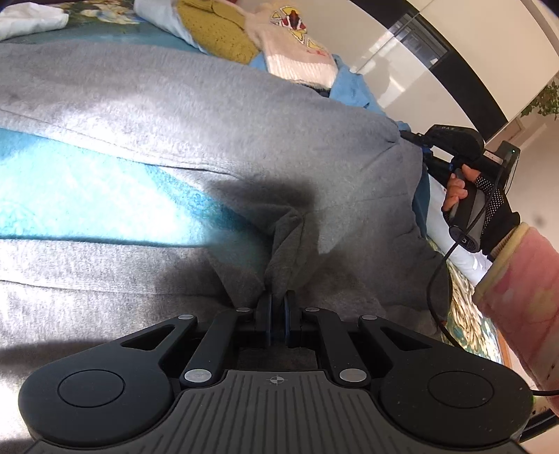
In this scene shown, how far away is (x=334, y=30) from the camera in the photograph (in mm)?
1311

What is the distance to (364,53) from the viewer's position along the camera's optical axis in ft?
4.453

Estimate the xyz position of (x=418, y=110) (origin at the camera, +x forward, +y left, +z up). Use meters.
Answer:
(1.470, -0.988, 0.898)

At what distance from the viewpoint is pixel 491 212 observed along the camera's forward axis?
0.234 meters

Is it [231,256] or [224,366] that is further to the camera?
[231,256]

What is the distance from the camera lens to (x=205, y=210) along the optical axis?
0.192m

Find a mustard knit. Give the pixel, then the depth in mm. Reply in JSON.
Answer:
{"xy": [217, 31], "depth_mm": 386}

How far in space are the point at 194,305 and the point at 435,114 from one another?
6.450 ft

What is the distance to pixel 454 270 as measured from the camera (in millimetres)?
602

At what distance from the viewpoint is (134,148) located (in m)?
0.164

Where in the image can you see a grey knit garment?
[217,118]

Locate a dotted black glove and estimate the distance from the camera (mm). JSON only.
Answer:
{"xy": [492, 204], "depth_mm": 232}

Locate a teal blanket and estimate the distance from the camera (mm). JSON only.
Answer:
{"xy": [87, 195], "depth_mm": 139}

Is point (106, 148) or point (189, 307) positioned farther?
point (106, 148)

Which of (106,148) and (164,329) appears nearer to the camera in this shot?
(164,329)

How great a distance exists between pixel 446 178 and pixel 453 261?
16.74 inches

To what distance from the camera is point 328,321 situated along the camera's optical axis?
9.3cm

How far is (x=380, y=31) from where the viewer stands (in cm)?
121.8

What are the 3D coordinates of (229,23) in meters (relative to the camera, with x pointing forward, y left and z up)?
(0.392, 0.096, 0.441)

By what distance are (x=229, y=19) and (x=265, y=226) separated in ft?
1.629

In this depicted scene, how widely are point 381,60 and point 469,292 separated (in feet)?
5.066
